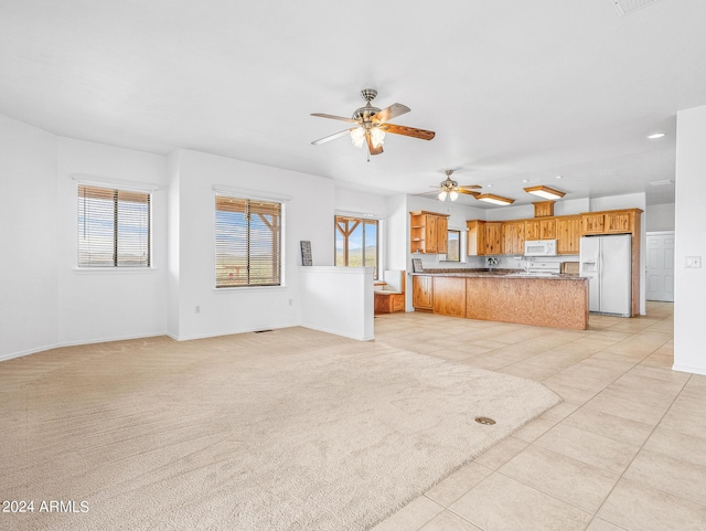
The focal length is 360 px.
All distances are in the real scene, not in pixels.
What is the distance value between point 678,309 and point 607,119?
222 centimetres

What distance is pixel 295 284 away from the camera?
21.9 ft

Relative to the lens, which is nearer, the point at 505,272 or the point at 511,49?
the point at 511,49

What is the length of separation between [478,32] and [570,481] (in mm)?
2903

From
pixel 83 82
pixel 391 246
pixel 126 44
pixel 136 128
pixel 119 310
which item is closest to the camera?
pixel 126 44

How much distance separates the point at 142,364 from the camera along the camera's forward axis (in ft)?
13.4

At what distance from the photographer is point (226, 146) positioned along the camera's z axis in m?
5.22

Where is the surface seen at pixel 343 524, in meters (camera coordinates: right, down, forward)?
(-0.04, 1.11, 1.56)

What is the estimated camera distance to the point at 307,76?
10.6ft

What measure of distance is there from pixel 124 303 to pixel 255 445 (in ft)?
13.8

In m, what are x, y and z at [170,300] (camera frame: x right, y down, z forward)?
(-2.84, 0.55, 5.67)

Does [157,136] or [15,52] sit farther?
[157,136]

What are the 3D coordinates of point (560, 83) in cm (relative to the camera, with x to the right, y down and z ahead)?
(191, -167, 335)

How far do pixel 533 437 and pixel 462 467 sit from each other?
2.18 ft

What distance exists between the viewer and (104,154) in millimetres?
5199

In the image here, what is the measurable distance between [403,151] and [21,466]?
201 inches

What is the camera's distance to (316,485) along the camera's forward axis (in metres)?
1.85

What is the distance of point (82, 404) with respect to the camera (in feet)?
9.61

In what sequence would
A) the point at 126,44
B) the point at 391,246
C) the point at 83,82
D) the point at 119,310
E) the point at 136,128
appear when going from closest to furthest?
the point at 126,44
the point at 83,82
the point at 136,128
the point at 119,310
the point at 391,246

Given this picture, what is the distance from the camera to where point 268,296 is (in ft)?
20.7

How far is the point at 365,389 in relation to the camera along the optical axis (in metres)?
3.32

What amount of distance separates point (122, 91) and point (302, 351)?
11.3 feet

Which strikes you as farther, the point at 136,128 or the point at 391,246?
the point at 391,246
